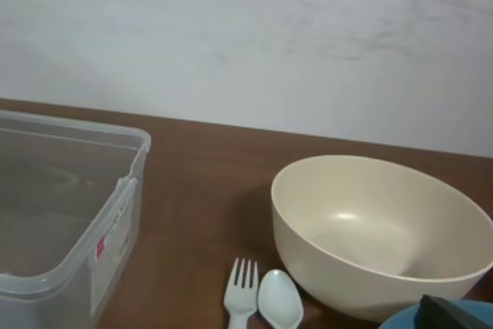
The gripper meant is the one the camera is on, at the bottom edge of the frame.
distance from camera to the fork at (240,292) (cm) = 32.9
jaw tips to the container at (17,244) forward along the approach axis (cm) = 24.0
the container at (17,244) left or right of hand = left
the fork at (240,292) left-right relation to gripper = right
